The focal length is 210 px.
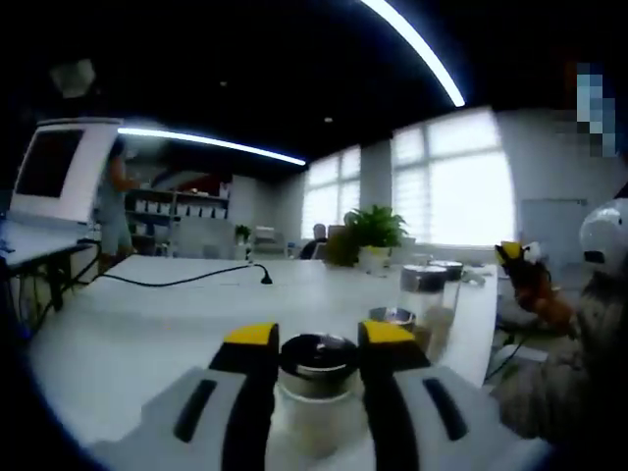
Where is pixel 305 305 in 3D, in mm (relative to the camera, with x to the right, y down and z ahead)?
(-32, 164, 442)

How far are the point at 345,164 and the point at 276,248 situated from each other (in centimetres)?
222.1

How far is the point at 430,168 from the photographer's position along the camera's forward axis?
2.404 meters

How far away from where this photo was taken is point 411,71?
176.4cm

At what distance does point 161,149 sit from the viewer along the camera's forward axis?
360.4 centimetres

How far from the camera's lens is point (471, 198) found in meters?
1.943

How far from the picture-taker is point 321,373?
8.2 centimetres

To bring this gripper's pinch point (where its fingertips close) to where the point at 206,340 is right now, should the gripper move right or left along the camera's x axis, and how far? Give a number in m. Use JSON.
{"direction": "left", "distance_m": 0.154}

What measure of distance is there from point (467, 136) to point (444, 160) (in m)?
0.497

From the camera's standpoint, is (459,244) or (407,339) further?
(459,244)

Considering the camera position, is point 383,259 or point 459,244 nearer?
point 383,259

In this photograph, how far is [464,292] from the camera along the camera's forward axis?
0.534 meters

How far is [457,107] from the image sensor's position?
1.967 metres

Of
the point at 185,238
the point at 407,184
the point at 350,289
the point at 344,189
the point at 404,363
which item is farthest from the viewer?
the point at 344,189

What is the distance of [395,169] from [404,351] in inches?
124.80

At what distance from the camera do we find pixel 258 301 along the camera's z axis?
43.3cm

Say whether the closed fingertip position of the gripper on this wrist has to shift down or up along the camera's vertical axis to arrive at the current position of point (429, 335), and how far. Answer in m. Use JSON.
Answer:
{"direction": "down", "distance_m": 0.063}

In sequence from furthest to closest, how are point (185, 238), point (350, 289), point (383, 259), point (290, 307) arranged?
point (185, 238) > point (383, 259) > point (350, 289) > point (290, 307)

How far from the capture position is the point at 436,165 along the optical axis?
7.648ft

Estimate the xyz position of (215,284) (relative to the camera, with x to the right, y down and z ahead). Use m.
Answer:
(-0.306, 0.151, 0.534)

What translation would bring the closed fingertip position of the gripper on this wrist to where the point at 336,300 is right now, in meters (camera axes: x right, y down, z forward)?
(0.044, 0.120, 0.369)

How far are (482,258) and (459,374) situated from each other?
2.348 meters

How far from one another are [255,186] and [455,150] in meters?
4.933

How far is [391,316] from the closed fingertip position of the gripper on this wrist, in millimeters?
71

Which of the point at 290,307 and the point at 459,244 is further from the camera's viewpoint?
the point at 459,244

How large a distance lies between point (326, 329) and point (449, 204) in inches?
99.09

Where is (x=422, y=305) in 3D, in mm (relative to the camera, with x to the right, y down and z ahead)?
(107, 76, 185)
